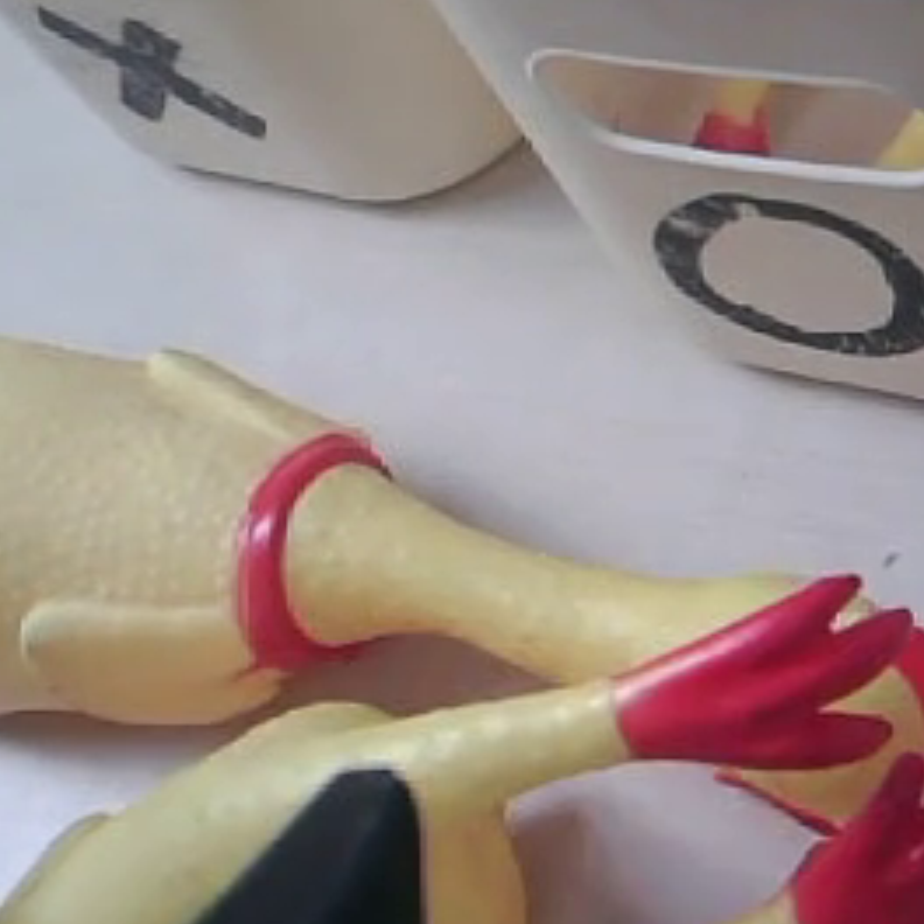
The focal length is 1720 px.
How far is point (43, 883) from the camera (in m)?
0.30
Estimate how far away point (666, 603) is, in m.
0.32
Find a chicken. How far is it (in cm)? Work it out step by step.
Location: (106, 537)
Opposite edges: (214, 721), (221, 367)
Size in the image = √((221 − 214)² + (721 − 367)²) = 354 px
Physical size ≈ 7.9 cm
Distance = focal length × physical size / size in the image = 1720 × 7.9 / 354 = 38.4 cm
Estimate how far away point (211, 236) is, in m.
0.49
